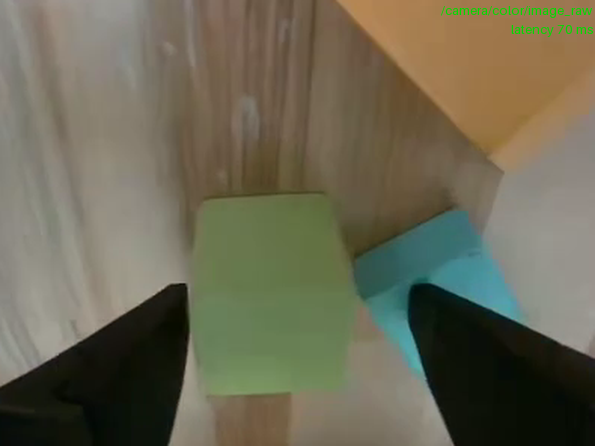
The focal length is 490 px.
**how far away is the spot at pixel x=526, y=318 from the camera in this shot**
approximately 136 millimetres

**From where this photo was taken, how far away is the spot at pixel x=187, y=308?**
approximately 98 millimetres

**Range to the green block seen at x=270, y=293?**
approximately 79 millimetres

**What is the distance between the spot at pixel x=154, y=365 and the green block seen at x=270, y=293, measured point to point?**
approximately 23 millimetres

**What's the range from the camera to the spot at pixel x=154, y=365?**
approximately 78 millimetres

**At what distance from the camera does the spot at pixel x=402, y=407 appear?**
approximately 153 millimetres

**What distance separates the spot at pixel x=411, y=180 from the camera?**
approximately 107 millimetres

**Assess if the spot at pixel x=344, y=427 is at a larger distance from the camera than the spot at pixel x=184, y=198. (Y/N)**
Y

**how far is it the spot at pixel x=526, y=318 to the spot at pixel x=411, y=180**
approximately 58 millimetres

